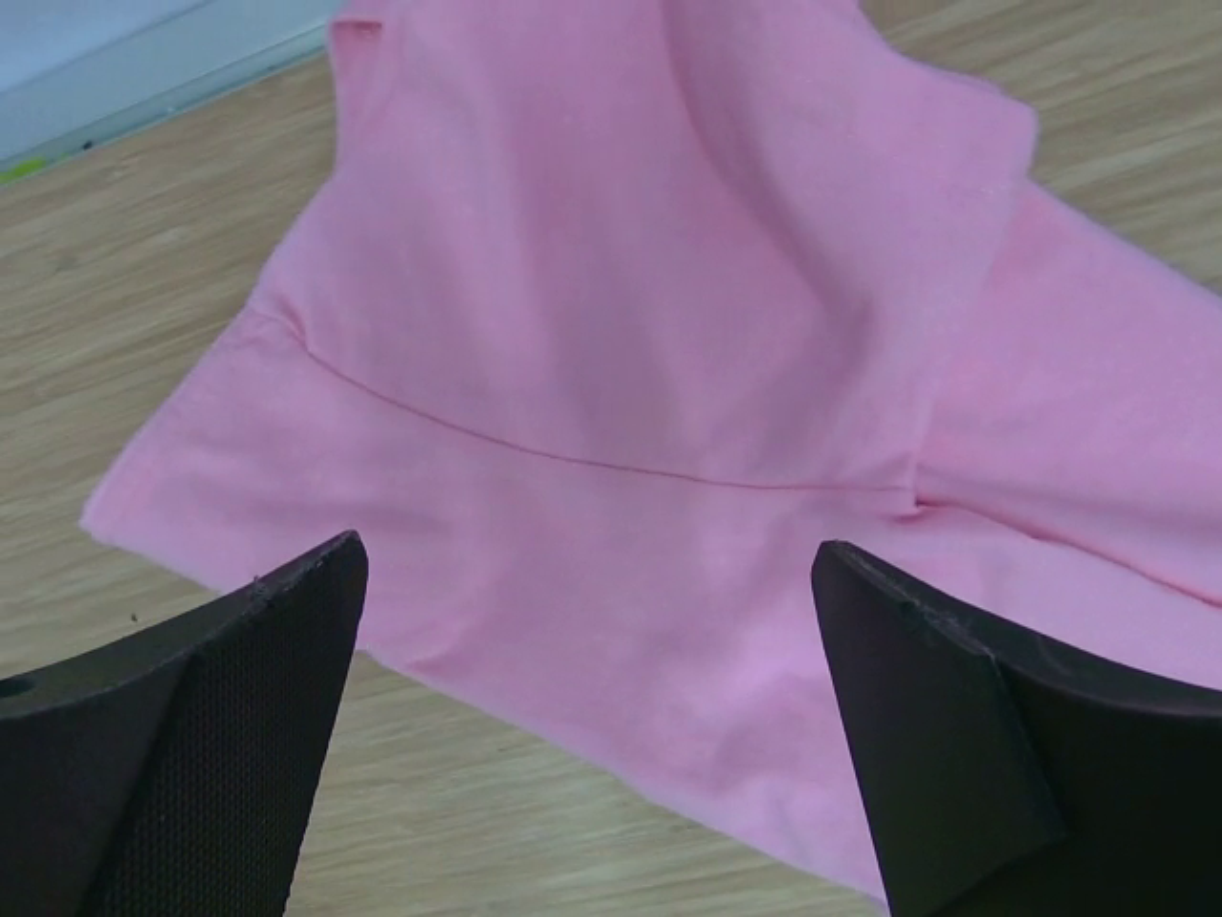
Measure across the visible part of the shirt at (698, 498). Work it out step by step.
True span ≈ 23.0 cm
Edge pixels: (579, 753), (907, 57)
Span in pixels = √((907 − 579)² + (753 − 57)²) = 769 px
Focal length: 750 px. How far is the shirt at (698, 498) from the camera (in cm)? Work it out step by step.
Distance from the camera = focal length × true span ÷ span in pixels = 750 × 23.0 ÷ 769 = 22.4 cm
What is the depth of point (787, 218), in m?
0.216
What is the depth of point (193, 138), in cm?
24.3
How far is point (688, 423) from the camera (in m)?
0.226
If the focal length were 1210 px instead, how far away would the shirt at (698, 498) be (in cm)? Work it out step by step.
Distance from the camera = focal length × true span ÷ span in pixels = 1210 × 23.0 ÷ 769 = 36.2 cm
